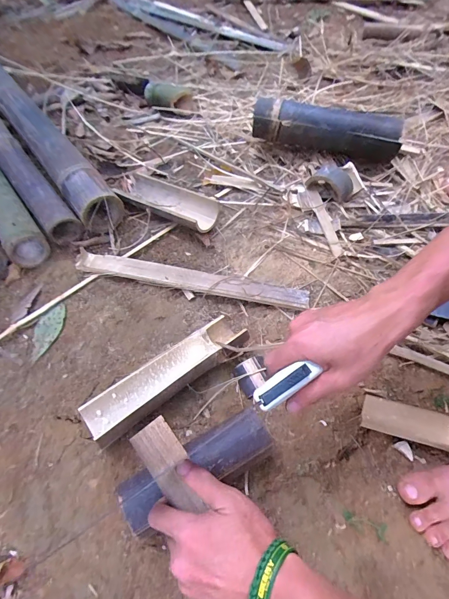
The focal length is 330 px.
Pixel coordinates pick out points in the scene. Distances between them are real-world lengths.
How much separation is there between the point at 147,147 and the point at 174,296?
1.687ft

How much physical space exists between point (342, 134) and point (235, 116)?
330 mm

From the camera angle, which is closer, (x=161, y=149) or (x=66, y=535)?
(x=66, y=535)

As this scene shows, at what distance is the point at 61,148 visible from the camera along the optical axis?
2.340 feet

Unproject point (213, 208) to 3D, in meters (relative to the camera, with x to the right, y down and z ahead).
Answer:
(-0.021, -0.182, 0.656)

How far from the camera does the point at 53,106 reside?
41.48 inches

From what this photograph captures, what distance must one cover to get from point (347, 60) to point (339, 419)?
1111 millimetres

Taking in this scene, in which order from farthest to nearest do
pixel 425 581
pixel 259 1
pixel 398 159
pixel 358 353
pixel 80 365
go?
pixel 259 1, pixel 398 159, pixel 80 365, pixel 425 581, pixel 358 353

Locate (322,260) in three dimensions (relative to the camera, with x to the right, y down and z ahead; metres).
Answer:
(0.185, -0.072, 0.617)

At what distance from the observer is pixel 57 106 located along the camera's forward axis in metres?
1.052

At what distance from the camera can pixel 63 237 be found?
635 mm

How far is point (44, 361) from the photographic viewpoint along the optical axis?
52.1 centimetres

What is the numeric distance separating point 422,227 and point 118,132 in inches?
32.86

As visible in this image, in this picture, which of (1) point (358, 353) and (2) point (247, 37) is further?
(2) point (247, 37)

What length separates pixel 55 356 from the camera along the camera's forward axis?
20.58 inches

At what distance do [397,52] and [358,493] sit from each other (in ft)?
4.025

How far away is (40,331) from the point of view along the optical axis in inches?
21.89

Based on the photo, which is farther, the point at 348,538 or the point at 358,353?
the point at 348,538

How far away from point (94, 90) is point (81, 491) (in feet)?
3.906

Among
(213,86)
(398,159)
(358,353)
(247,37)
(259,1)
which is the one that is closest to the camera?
(358,353)

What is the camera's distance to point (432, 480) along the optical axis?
0.387m

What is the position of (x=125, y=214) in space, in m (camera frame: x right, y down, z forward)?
(-0.210, -0.181, 0.697)

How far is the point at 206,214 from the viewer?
0.666m
